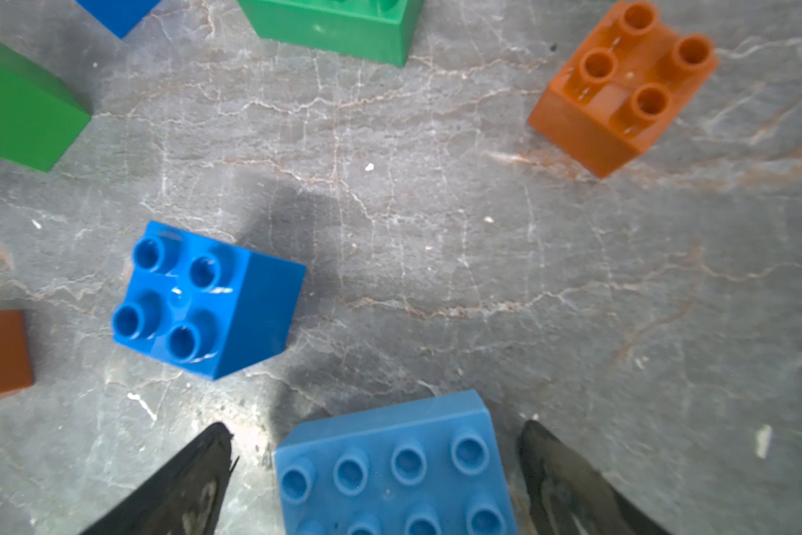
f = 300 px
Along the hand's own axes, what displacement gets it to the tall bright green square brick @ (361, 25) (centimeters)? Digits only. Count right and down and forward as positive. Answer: [-0.6, -11.0, 6.3]
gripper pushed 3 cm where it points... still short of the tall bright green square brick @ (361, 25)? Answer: Yes.
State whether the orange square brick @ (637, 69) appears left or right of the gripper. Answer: right
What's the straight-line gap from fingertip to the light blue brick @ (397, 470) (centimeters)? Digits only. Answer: 1.6
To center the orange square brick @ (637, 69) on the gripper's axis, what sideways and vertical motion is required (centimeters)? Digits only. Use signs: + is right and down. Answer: [7.4, -9.6]
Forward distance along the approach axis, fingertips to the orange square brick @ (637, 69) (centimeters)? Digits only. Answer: 3.8
